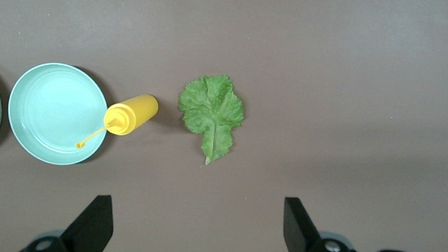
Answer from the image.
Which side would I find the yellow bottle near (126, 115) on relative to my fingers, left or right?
left
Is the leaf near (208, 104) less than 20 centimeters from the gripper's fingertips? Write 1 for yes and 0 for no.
0
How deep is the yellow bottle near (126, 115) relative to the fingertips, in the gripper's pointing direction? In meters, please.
0.260 meters
